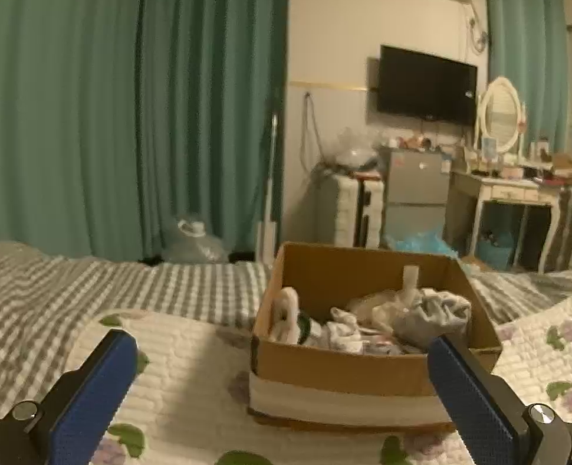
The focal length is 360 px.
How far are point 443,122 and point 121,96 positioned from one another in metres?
1.882

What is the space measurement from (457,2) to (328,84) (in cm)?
112.7

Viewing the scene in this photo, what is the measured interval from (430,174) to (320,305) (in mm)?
1599

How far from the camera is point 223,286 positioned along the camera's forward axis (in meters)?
0.508

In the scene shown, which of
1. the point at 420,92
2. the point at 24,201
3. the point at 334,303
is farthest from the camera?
the point at 420,92

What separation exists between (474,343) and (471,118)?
85.28 inches

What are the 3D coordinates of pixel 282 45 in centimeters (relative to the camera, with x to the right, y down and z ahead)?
(-1.9, -109.3, 193.5)

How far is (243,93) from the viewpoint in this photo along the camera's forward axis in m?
2.035

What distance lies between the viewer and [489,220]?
2135mm

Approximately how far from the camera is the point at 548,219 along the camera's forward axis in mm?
1948

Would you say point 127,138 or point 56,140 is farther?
point 127,138

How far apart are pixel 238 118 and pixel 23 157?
1.372 metres

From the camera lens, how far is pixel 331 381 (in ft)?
0.826

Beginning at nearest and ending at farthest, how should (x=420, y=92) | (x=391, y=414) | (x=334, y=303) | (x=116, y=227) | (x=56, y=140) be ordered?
(x=391, y=414) → (x=334, y=303) → (x=56, y=140) → (x=116, y=227) → (x=420, y=92)

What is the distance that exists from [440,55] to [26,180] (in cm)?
227.0

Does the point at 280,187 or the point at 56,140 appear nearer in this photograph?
the point at 56,140

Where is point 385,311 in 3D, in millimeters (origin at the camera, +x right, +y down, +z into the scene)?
(105, 82, 367)

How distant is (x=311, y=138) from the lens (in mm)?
2070

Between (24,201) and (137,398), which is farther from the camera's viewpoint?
(24,201)

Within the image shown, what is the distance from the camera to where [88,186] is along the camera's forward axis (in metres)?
1.385

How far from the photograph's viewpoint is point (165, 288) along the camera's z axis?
0.481 meters

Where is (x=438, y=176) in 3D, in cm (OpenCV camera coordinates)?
(81.3, -30.0, 181.1)

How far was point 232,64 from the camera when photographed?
6.444ft
